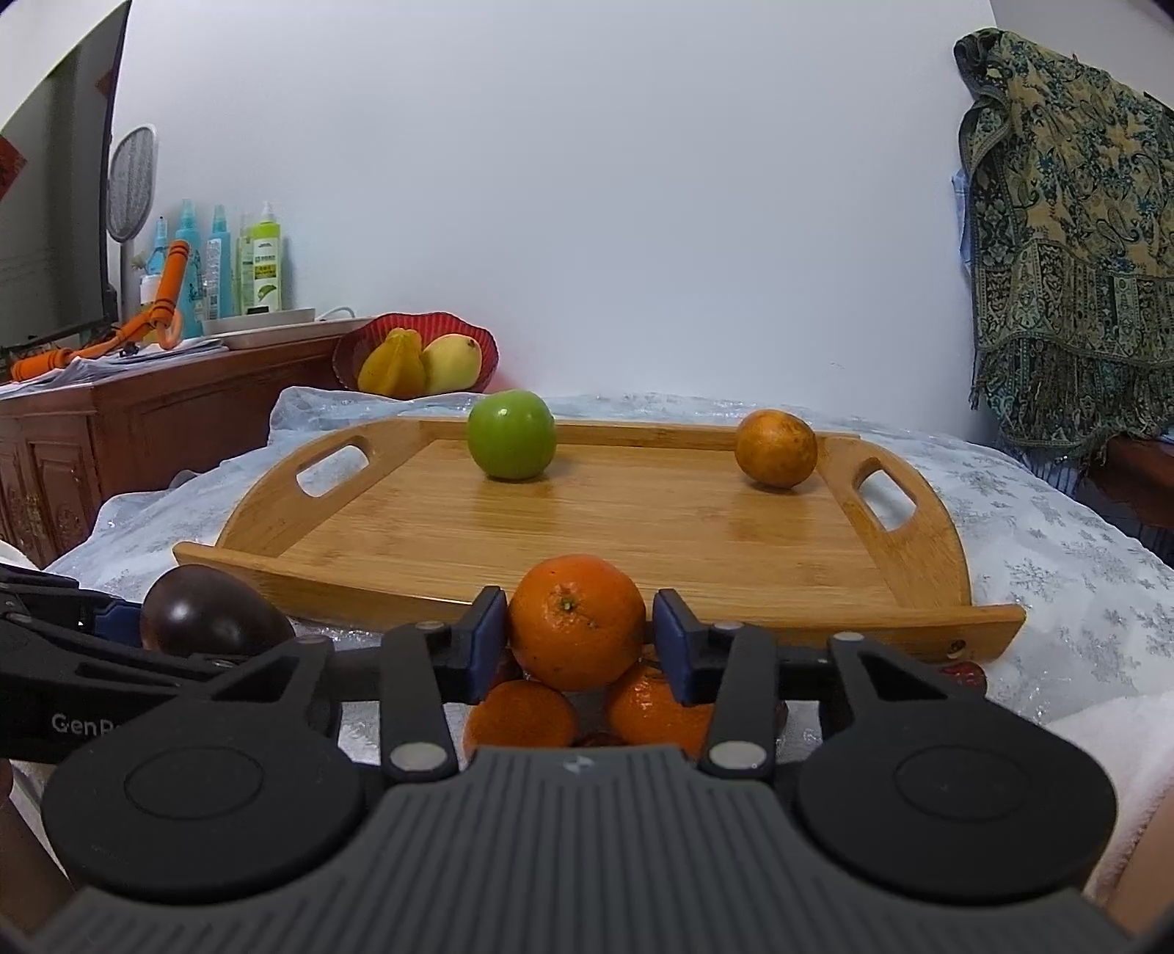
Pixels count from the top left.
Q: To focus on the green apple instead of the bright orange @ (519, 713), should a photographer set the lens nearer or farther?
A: Farther
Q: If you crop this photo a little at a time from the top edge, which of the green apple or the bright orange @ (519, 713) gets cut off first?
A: The green apple
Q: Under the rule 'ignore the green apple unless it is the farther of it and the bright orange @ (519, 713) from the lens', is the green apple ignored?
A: No
